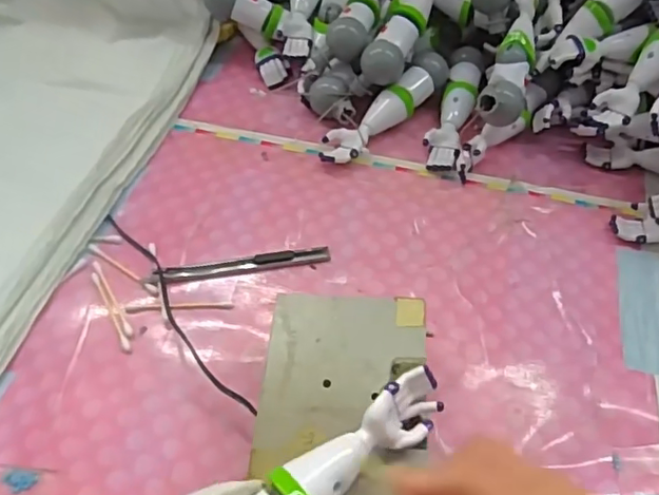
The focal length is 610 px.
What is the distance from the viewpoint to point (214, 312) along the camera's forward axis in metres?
0.43

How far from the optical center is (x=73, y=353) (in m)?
0.41

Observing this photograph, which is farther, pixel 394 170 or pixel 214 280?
pixel 394 170

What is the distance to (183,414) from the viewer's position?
0.39 meters

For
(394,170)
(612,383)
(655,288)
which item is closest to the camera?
(612,383)

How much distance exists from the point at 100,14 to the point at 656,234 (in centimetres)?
54.5

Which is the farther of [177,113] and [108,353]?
[177,113]

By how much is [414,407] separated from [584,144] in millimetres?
322

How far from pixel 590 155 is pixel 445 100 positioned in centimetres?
13.9

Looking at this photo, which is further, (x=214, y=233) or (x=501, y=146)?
(x=501, y=146)

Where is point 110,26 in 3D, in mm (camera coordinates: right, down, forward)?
(-209, -213, 612)

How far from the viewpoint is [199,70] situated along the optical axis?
1.912 ft

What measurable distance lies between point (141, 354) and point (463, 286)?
0.737 feet

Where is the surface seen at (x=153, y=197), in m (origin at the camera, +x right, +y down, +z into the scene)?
(-0.136, -0.039, 0.496)

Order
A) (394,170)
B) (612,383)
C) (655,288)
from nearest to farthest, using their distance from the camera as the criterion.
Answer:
1. (612,383)
2. (655,288)
3. (394,170)

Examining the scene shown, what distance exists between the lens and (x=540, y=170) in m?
0.51

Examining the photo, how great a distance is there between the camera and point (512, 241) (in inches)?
18.18

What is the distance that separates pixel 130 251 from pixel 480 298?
10.15 inches

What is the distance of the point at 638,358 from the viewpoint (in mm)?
398

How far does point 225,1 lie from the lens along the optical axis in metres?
0.57

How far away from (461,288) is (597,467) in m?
0.15

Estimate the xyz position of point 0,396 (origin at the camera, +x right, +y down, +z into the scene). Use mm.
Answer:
(-202, 92, 406)

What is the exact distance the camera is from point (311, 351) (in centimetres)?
35.2
